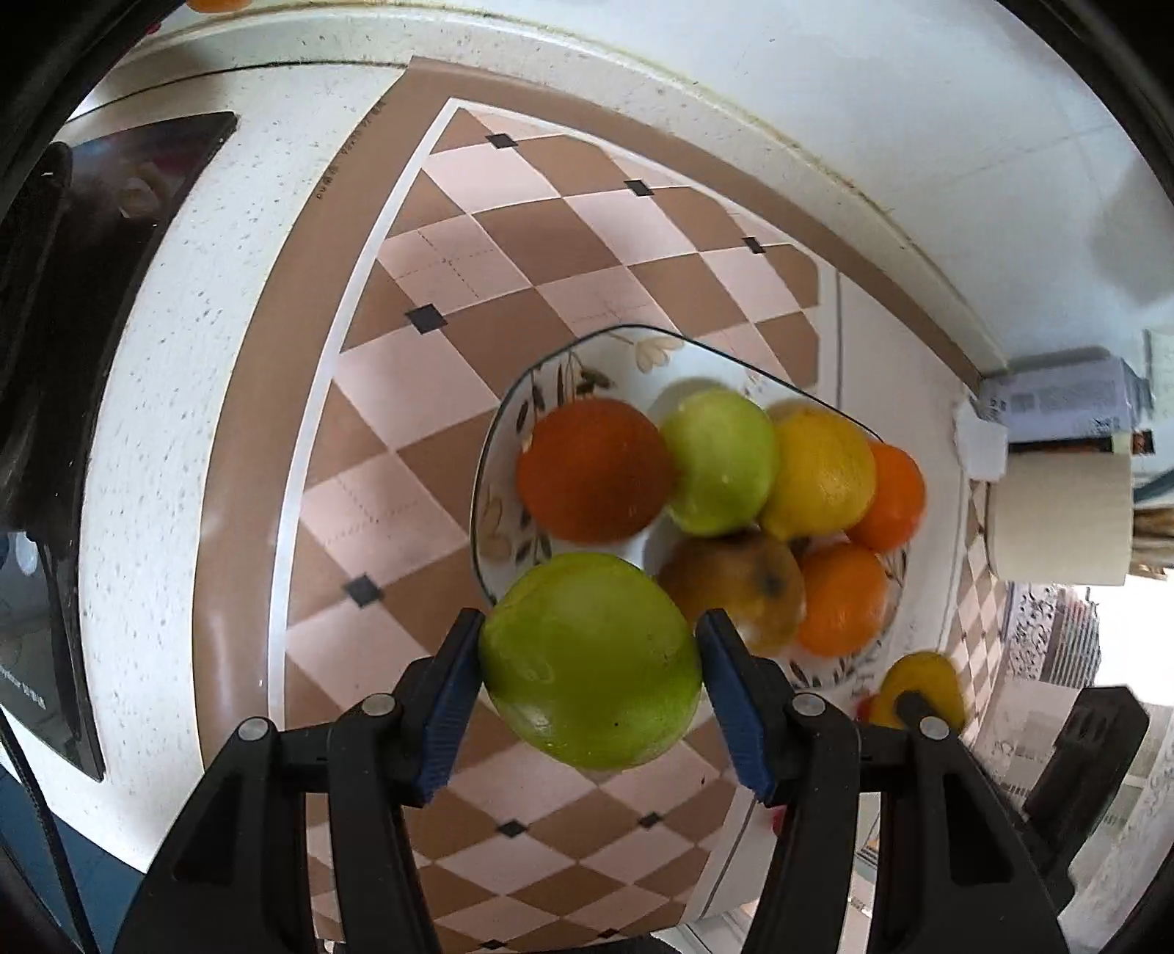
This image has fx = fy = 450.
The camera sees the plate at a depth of 191 mm.
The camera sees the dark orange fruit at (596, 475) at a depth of 139 mm.
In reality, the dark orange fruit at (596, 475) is 51 mm wide.
